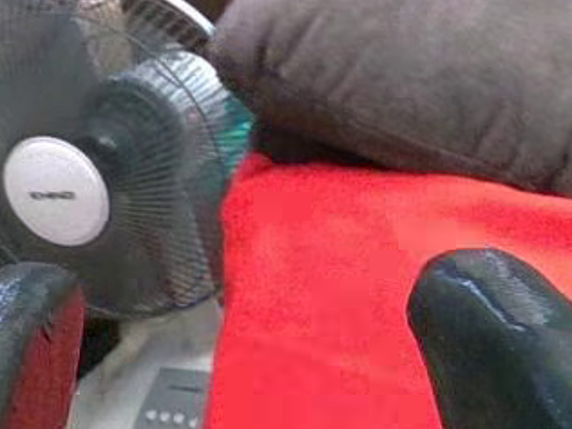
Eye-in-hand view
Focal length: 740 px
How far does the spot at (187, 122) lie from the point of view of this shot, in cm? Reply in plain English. The range from the camera to the spot at (187, 122) is 63.8 cm.
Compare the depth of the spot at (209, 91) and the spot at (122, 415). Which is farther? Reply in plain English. From the camera's viewpoint, the farther of the spot at (209, 91) and the spot at (122, 415) is the spot at (122, 415).
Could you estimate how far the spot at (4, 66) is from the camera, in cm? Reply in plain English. The spot at (4, 66) lies at roughly 64.2 cm from the camera.
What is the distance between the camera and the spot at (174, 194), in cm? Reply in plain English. The image puts the spot at (174, 194) at a depth of 65.0 cm.
